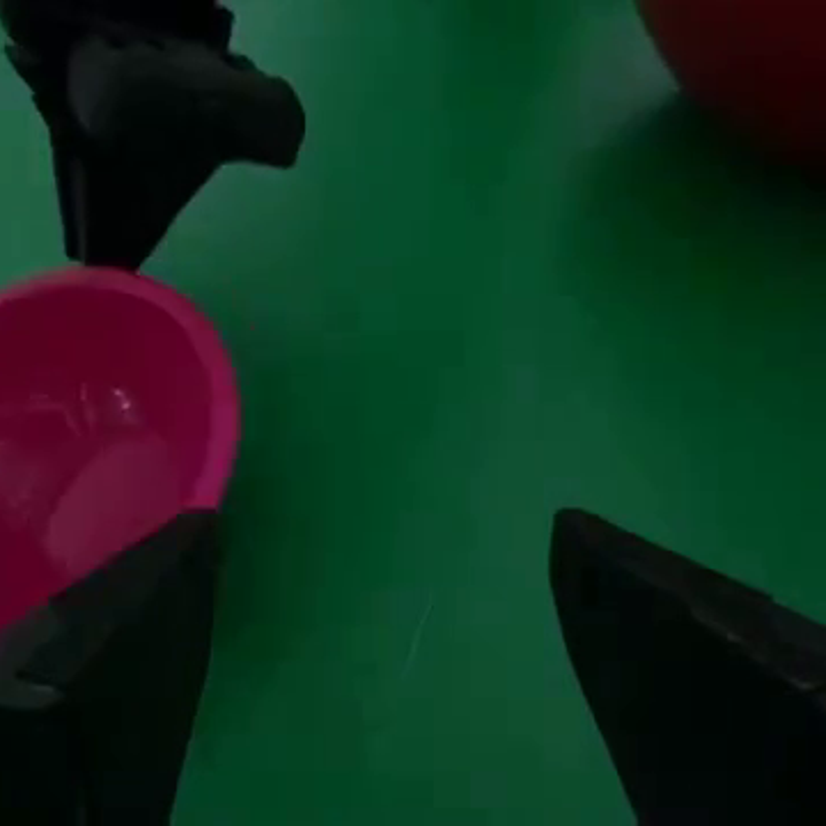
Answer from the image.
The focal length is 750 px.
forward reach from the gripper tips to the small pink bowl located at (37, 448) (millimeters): 133
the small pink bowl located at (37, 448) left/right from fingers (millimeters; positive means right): -108
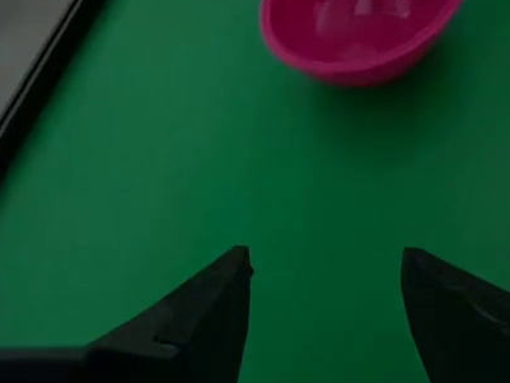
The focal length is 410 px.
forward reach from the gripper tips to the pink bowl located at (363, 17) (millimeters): 208
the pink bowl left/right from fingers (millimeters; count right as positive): 35
